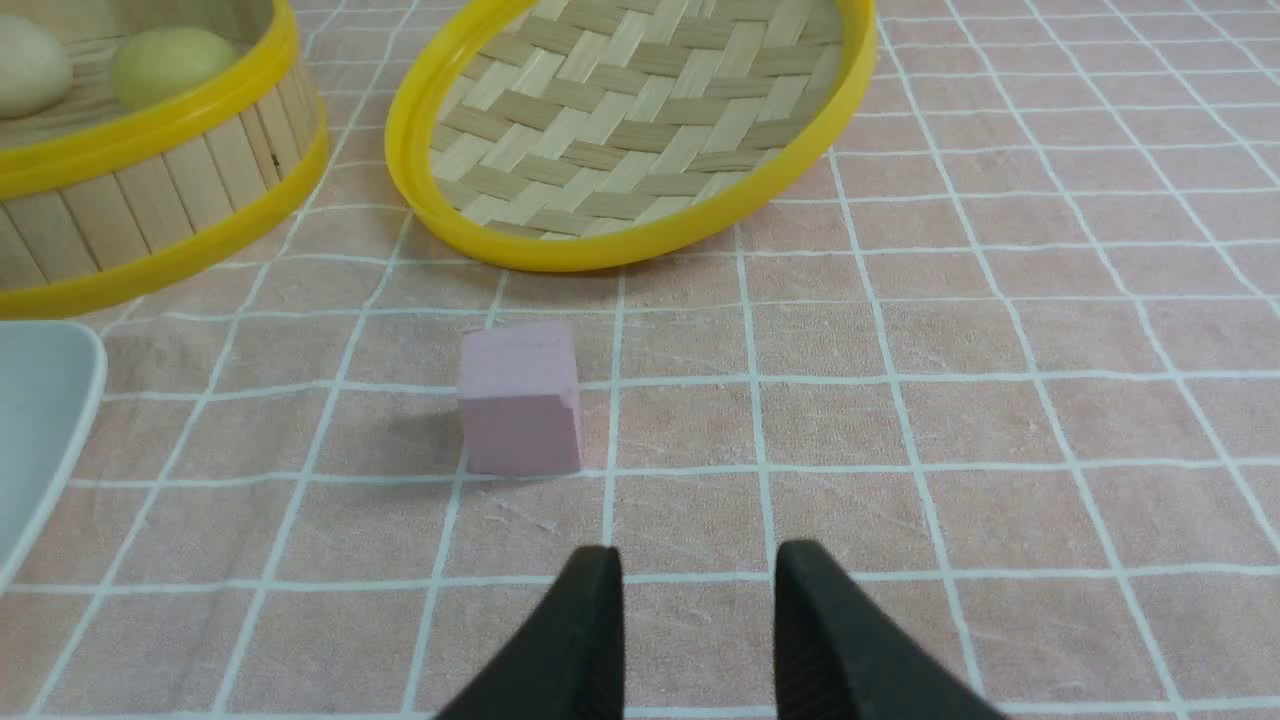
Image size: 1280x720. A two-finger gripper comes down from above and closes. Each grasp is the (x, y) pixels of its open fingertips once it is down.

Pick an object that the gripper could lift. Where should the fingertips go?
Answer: [[441, 423], [615, 415]]

